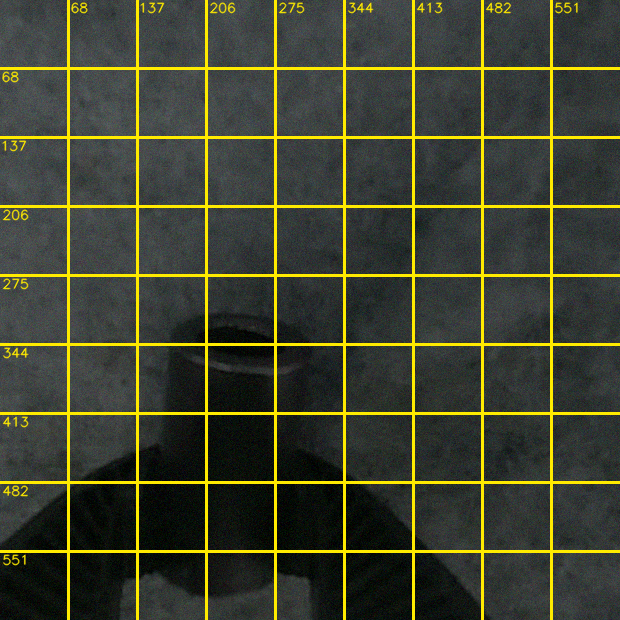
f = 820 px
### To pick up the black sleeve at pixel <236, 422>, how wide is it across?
approx. 1.8 cm

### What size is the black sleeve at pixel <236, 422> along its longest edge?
approx. 3.9 cm

